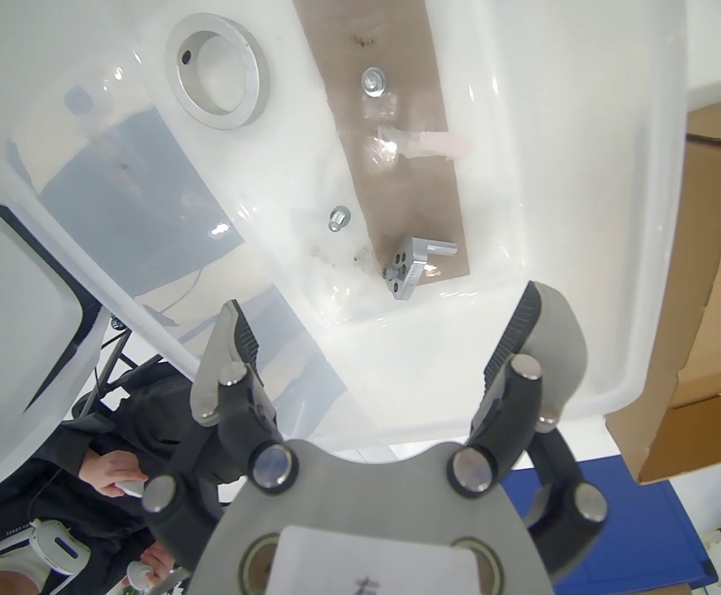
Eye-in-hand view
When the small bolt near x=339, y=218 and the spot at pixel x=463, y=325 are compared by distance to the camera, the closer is the small bolt near x=339, y=218.
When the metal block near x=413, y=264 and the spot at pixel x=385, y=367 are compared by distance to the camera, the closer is the metal block near x=413, y=264.
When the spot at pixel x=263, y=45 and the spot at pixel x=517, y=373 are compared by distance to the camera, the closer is the spot at pixel x=517, y=373.
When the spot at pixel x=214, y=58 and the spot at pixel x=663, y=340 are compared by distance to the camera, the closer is the spot at pixel x=214, y=58.
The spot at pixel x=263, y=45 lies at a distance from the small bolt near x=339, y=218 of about 9.6 centimeters.
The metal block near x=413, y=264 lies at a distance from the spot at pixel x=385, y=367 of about 13.7 centimeters.
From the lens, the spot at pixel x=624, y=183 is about 15.8 centimeters away.
